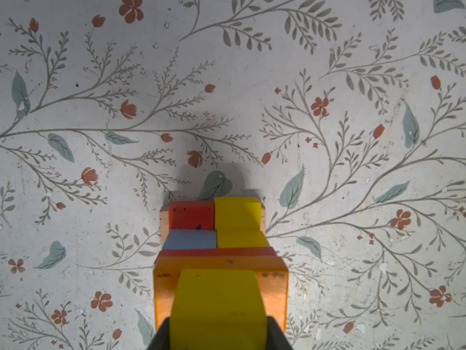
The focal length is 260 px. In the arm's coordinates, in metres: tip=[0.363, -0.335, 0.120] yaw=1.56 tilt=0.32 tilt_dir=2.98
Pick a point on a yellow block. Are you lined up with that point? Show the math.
Yellow block: pixel (218, 323)
Where the gripper would land: (215, 334)
Error right in the image ~ 0.000 m
Error up in the image ~ 0.014 m
Image right, in the arm's axes = (cos(yaw), sin(yaw)) = (cos(1.56), sin(1.56)) = (0.011, 1.000)
Image up, in the arm's axes = (-sin(yaw), cos(yaw)) = (-1.000, 0.011)
Move = error right * image right + error up * image up = 0.000 * (0.011, 1.000) + 0.014 * (-1.000, 0.011) = (-0.014, 0.000) m
Goal = tip + move = (0.363, -0.335) + (-0.014, 0.000) = (0.349, -0.335) m
Length of the move = sqrt((-0.014)**2 + 0.000**2) = 0.014 m
Lined up (within 0.02 m)? 0.014 < 0.02, so yes
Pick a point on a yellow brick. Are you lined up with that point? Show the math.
Yellow brick: pixel (236, 210)
Where the gripper would land: (215, 334)
Error right in the image ~ 0.017 m
Error up in the image ~ 0.025 m
Image right, in the arm's axes = (cos(yaw), sin(yaw)) = (cos(1.56), sin(1.56)) = (0.011, 1.000)
Image up, in the arm's axes = (-sin(yaw), cos(yaw)) = (-1.000, 0.011)
Move = error right * image right + error up * image up = 0.017 * (0.011, 1.000) + 0.025 * (-1.000, 0.011) = (-0.025, 0.017) m
Goal = tip + move = (0.363, -0.335) + (-0.025, 0.017) = (0.338, -0.318) m
Length of the move = sqrt((-0.025)**2 + 0.017**2) = 0.030 m
Lined up (within 0.02 m)? 0.030 >= 0.02, so no
